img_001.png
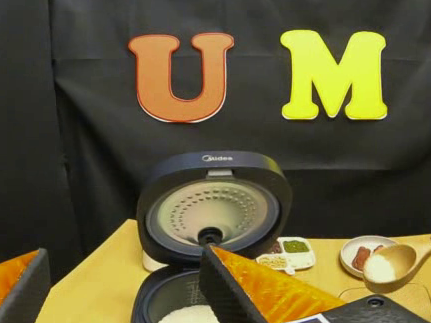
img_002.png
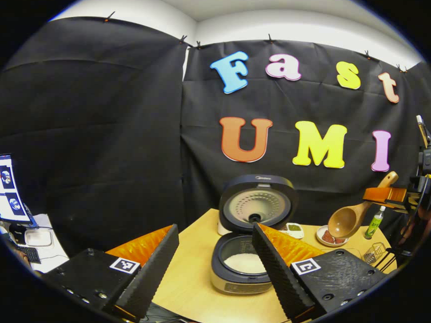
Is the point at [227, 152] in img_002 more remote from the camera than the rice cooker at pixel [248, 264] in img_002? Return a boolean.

True

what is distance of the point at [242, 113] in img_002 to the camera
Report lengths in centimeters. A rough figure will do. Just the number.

90

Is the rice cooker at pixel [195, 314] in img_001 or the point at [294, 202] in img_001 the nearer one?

rice cooker at pixel [195, 314] in img_001

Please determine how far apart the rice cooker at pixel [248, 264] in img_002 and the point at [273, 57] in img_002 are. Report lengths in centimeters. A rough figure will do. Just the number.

119

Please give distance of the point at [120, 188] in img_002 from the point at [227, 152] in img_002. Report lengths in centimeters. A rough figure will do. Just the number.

66

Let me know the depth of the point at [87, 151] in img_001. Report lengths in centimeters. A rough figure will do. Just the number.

99

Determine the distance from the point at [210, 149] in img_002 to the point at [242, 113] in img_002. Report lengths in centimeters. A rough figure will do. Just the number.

32

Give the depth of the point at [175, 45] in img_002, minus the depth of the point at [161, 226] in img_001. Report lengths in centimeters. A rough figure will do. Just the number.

32

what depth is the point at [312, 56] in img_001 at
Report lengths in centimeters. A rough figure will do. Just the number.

84

